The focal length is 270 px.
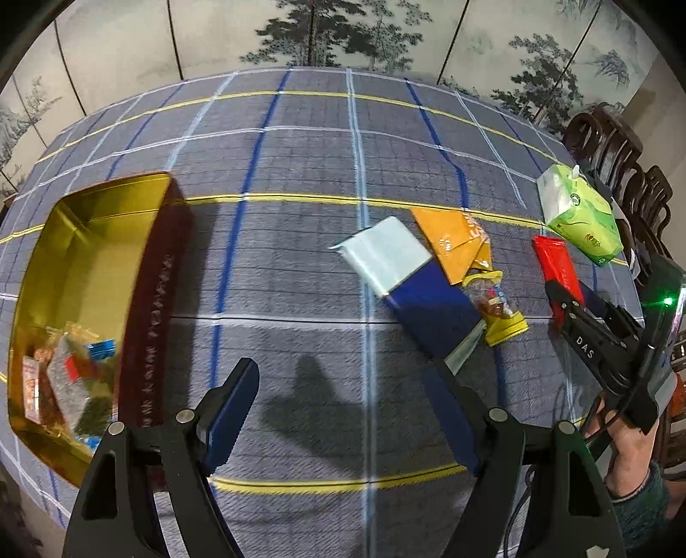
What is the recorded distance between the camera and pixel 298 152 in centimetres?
24.4

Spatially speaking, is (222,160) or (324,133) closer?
(222,160)

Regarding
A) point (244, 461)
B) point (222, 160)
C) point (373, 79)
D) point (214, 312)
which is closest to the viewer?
point (244, 461)

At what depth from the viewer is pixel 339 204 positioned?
21.9cm

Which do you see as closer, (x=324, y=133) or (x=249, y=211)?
(x=249, y=211)

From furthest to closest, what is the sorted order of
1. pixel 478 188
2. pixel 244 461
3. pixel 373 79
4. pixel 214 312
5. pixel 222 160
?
pixel 373 79 > pixel 478 188 > pixel 222 160 > pixel 214 312 > pixel 244 461

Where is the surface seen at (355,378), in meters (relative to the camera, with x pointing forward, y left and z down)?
(0.161, -0.008, 0.064)

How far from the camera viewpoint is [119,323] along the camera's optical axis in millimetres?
152

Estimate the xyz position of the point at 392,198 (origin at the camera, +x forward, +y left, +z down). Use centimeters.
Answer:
(23.0, -4.5, -7.3)

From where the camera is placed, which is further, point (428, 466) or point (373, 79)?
point (373, 79)

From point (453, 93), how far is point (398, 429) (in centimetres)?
54.6

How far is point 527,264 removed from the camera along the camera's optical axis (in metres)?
0.220

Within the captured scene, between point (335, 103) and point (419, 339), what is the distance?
0.312 metres

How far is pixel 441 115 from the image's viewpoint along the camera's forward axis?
1.068 feet

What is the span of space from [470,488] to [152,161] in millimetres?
440

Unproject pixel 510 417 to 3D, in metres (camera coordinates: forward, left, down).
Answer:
(0.065, -0.055, 0.044)

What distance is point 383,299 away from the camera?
0.175 metres

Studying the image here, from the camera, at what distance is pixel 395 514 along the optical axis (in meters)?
0.121

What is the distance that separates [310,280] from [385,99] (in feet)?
1.019

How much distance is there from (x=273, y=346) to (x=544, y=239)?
0.280 meters

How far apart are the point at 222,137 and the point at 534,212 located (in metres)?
0.384

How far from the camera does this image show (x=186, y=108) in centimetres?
28.1

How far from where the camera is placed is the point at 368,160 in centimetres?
24.8
